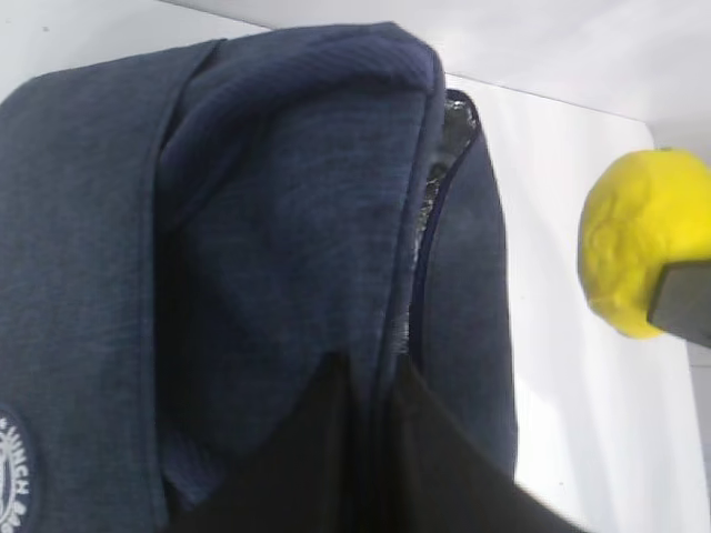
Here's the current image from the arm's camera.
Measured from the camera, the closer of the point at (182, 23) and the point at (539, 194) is the point at (182, 23).
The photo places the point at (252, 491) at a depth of 2.6 in.
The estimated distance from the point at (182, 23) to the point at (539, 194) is 11.8 in.
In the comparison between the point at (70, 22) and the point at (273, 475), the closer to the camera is the point at (273, 475).
